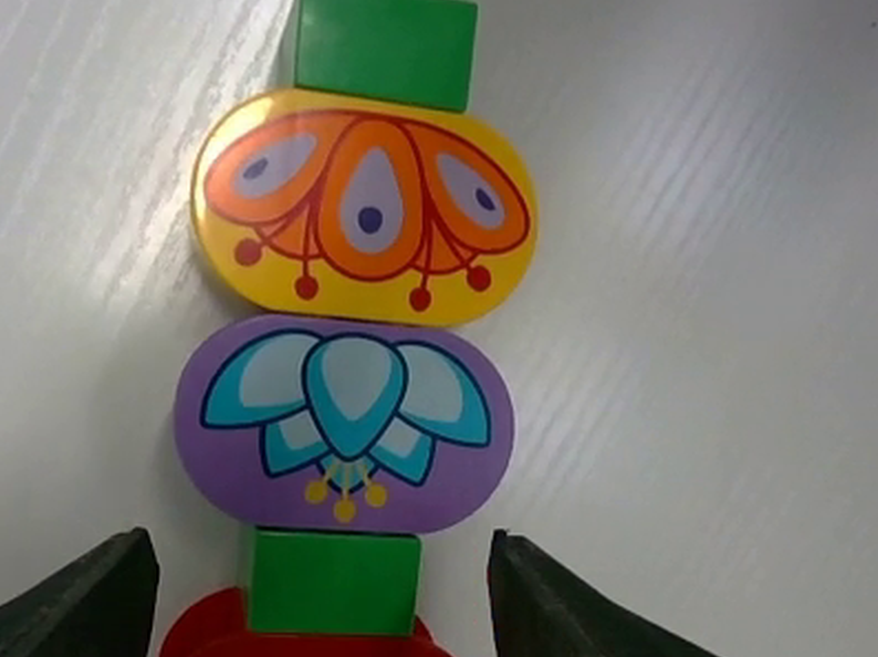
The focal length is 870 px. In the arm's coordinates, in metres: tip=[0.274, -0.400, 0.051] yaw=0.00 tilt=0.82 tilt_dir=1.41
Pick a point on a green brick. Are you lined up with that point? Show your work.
Green brick: at (361, 38)
Spot straight below the gripper: (312, 547)
Gap right in the picture ≈ 0.010 m
Gap up in the picture ≈ 0.089 m
Picture right, in the arm's axes = (cos(yaw), sin(yaw)) = (cos(0.00), sin(0.00)) = (1.000, 0.000)
Picture up, in the arm's axes = (-sin(yaw), cos(yaw)) = (0.000, 1.000)
Move = gap right * picture right + gap up * picture up = 0.010 * (1.000, 0.000) + 0.089 * (0.000, 1.000) = (0.010, 0.089) m
Goal = tip + move = (0.274, -0.400) + (0.010, 0.089) = (0.284, -0.311) m
Distance to move = sqrt(0.010^2 + 0.089^2) = 0.090 m
Lined up (within 0.02 m)? 0.090 >= 0.02, so no
